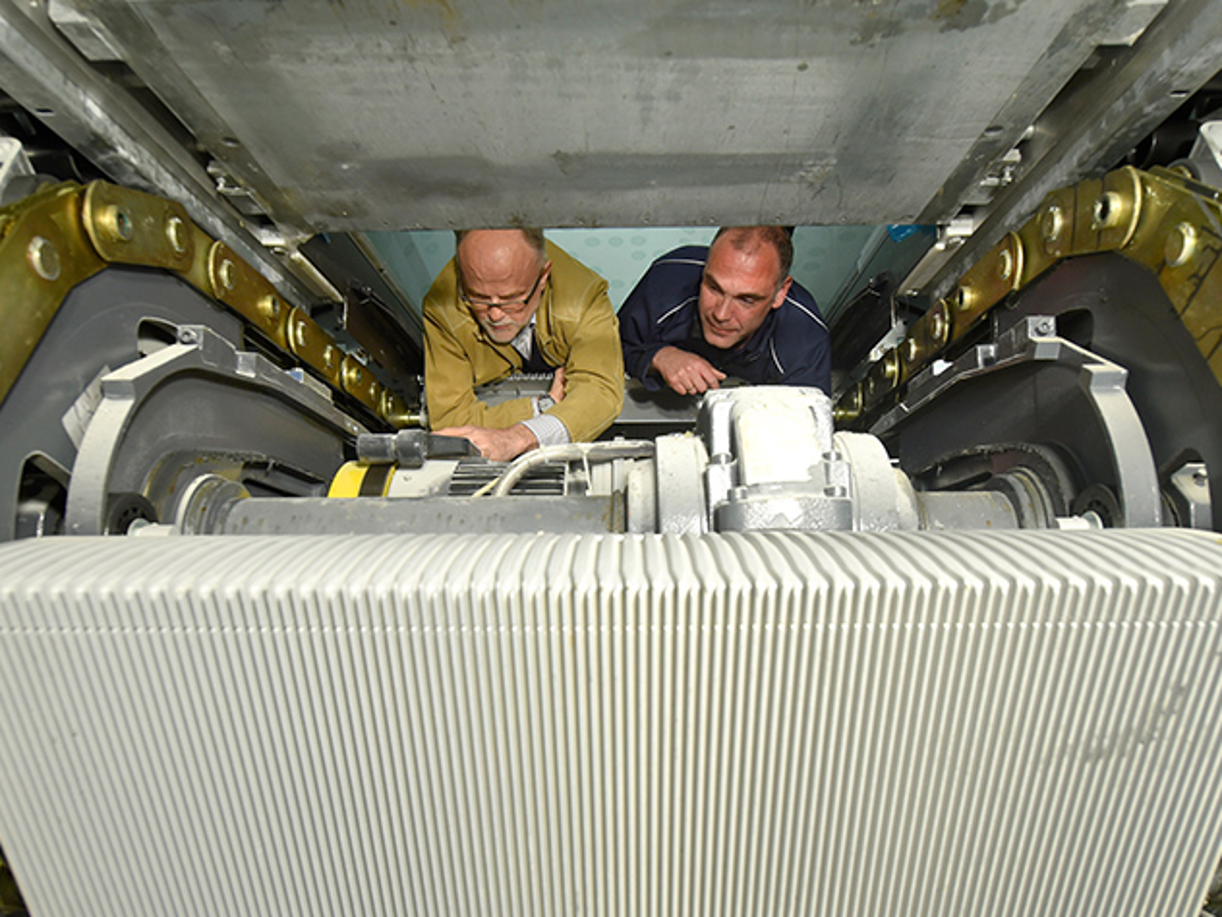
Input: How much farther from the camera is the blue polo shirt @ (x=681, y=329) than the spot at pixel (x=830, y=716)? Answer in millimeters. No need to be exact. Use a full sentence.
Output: Seen from the camera, the blue polo shirt @ (x=681, y=329) lies further off than the spot at pixel (x=830, y=716) by about 1404 mm.
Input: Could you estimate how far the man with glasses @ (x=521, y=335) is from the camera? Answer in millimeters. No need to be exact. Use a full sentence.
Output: The image puts the man with glasses @ (x=521, y=335) at a depth of 2136 mm.
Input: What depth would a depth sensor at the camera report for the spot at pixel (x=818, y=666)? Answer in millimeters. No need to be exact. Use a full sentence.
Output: In camera coordinates, the spot at pixel (x=818, y=666) has a depth of 820 mm.
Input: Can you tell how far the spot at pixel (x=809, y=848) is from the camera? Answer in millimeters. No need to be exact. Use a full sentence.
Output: Relative to the camera, the spot at pixel (x=809, y=848) sits at a depth of 880 mm.
